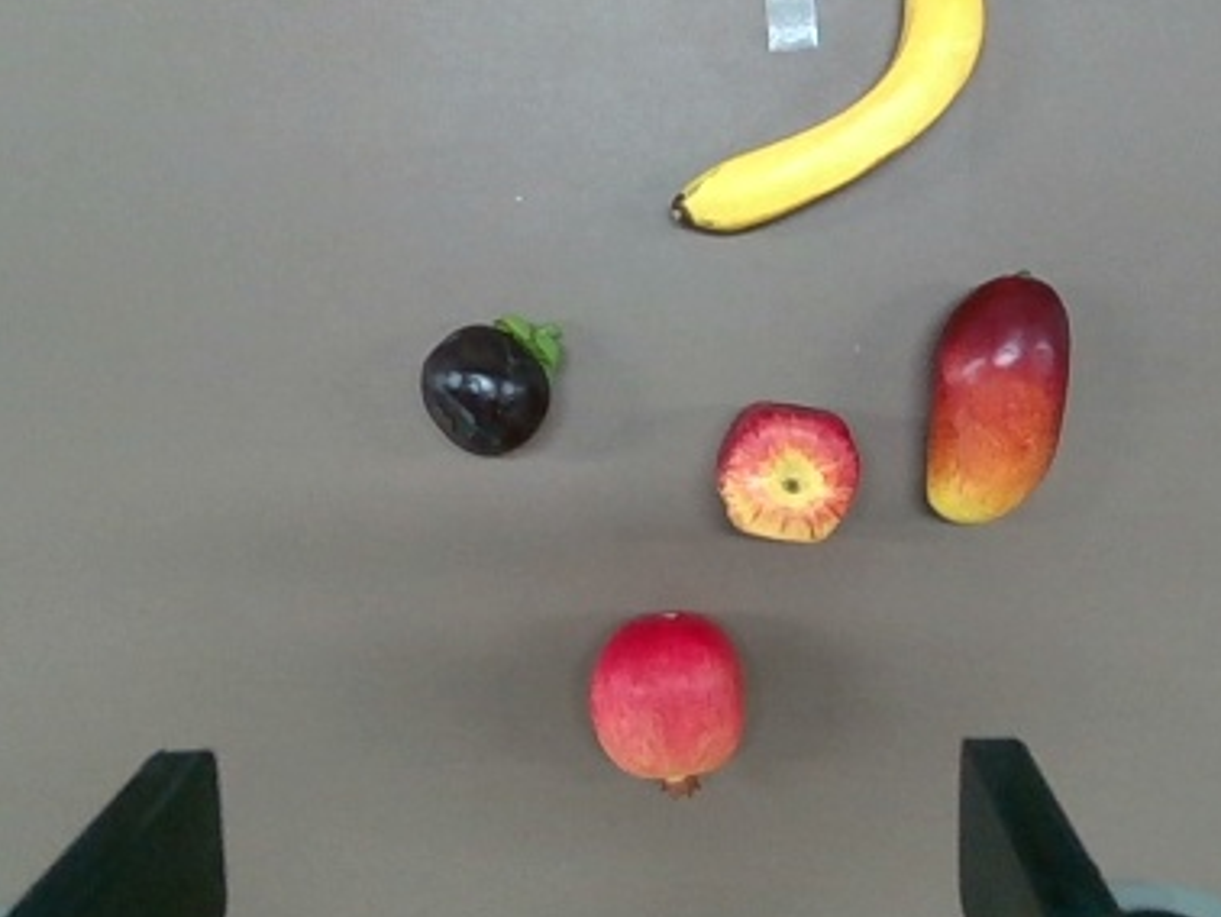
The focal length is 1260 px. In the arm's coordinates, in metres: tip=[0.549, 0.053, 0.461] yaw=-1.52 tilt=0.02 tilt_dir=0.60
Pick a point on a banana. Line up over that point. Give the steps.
Banana: at (767, 185)
Spot straight below the gripper: (670, 356)
Error right in the picture ≈ 0.048 m
Error up in the picture ≈ 0.084 m
Picture right, in the arm's axes = (cos(yaw), sin(yaw)) = (cos(-1.52), sin(-1.52)) = (0.051, -0.999)
Picture up, in the arm's axes = (-sin(yaw), cos(yaw)) = (0.999, 0.051)
Move = error right × picture right + error up × picture up = 0.048 × (0.051, -0.999) + 0.084 × (0.999, 0.051) = (0.086, -0.044) m
Goal = tip + move = (0.549, 0.053) + (0.086, -0.044) = (0.635, 0.009) m
Length of the move = √(0.086² + (-0.044)²) = 0.097 m
Already lined up (within 0.02 m)? 0.097 ≥ 0.02, so no
